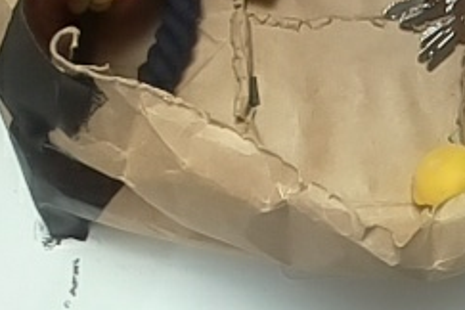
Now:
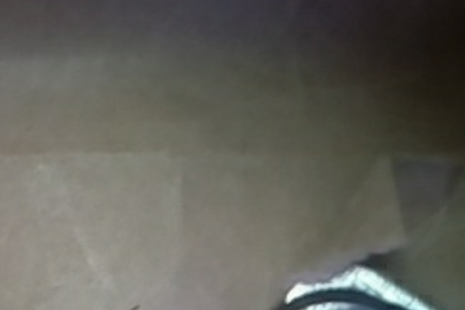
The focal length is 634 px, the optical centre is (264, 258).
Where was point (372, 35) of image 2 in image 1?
out of view
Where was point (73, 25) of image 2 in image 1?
out of view
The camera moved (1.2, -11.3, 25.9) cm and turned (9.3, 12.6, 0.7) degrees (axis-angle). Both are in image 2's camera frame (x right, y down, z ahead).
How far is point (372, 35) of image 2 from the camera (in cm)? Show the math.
In image 1: out of view, so can't triangulate
Depth ≈ 7.7 cm
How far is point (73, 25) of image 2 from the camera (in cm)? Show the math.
In image 1: out of view, so can't triangulate
Depth ≈ 7.1 cm
